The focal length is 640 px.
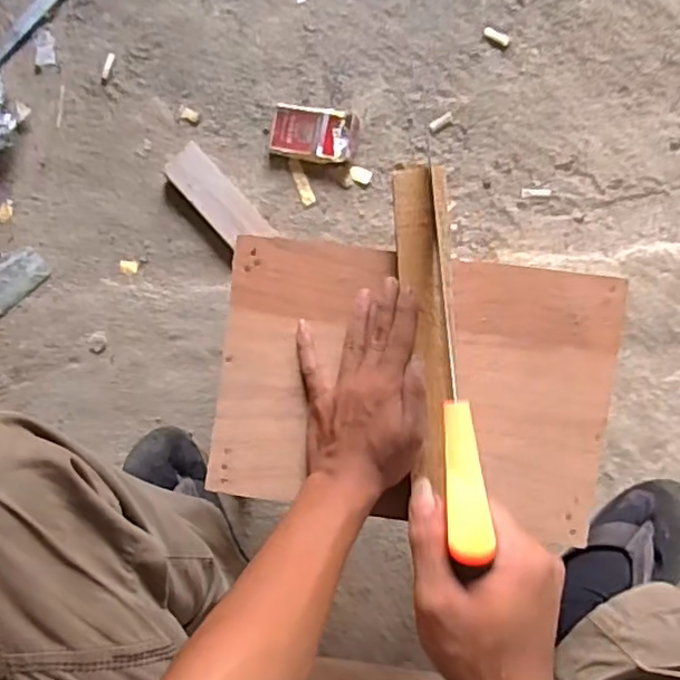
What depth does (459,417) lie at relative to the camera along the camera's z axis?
383mm

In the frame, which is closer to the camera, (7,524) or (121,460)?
(7,524)

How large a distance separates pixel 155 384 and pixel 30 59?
0.43 metres

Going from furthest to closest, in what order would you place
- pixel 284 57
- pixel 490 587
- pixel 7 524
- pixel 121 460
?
pixel 284 57 > pixel 121 460 > pixel 490 587 > pixel 7 524

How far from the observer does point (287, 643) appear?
0.34 meters

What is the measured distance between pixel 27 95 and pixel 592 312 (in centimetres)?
68.6

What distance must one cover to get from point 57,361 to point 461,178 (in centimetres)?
53.0

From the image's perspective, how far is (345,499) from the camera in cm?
46.8

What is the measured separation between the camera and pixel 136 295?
0.78 m

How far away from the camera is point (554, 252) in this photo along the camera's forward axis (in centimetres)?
80.9

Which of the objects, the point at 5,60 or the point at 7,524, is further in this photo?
the point at 5,60

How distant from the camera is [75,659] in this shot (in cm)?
29.4

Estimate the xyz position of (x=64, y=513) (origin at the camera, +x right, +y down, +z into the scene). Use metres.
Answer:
(-0.149, 0.093, 0.317)

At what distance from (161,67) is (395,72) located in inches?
10.93

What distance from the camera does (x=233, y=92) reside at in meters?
0.82

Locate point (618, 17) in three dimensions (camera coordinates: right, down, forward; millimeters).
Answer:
(295, -343, 853)

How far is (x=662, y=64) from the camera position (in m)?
0.84

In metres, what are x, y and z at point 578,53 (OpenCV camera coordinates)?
(0.257, -0.309, 0.851)

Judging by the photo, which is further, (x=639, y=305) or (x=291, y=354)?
(x=639, y=305)

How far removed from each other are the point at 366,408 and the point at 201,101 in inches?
19.47

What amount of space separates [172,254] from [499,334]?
0.41 metres

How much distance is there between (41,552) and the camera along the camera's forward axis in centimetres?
29.8

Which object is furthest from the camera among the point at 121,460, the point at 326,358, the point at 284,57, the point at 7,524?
the point at 284,57
